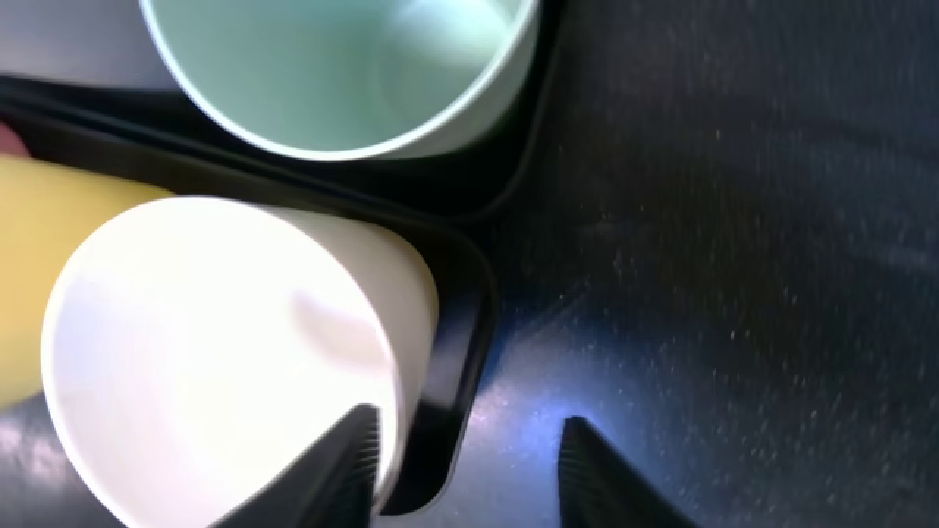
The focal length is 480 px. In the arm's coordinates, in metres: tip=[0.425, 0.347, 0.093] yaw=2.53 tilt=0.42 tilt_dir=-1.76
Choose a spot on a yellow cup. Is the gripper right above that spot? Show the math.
Yellow cup: at (60, 200)
Going straight down, the gripper lands at: (506, 346)
Error right in the picture ≈ -0.130 m
Error up in the picture ≈ 0.047 m
Picture right, in the arm's axes = (cos(yaw), sin(yaw)) = (cos(2.53), sin(2.53)) = (-0.819, 0.574)
Picture up, in the arm's axes = (-sin(yaw), cos(yaw)) = (-0.574, -0.819)
Move = error right * picture right + error up * picture up = -0.130 * (-0.819, 0.574) + 0.047 * (-0.574, -0.819) = (0.079, -0.113) m
New position = tip + move = (0.425, 0.347) + (0.079, -0.113) = (0.504, 0.234) m
Distance to move = sqrt(0.079^2 + (-0.113)^2) = 0.138 m
Lined up (within 0.02 m)? 0.138 >= 0.02, so no
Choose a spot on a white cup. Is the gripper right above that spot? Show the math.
White cup: at (184, 389)
Going straight down, the gripper lands at: (506, 346)
Error right in the picture ≈ -0.065 m
Error up in the picture ≈ 0.006 m (as if seen from straight overhead; perspective puts the point's pixel below the landing spot)
Picture right, in the arm's axes = (cos(yaw), sin(yaw)) = (cos(2.53), sin(2.53)) = (-0.819, 0.574)
Picture up, in the arm's axes = (-sin(yaw), cos(yaw)) = (-0.574, -0.819)
Move = error right * picture right + error up * picture up = -0.065 * (-0.819, 0.574) + 0.006 * (-0.574, -0.819) = (0.050, -0.042) m
New position = tip + move = (0.425, 0.347) + (0.050, -0.042) = (0.475, 0.305) m
Distance to move = sqrt(0.050^2 + (-0.042)^2) = 0.065 m
Lined up (within 0.02 m)? 0.065 >= 0.02, so no
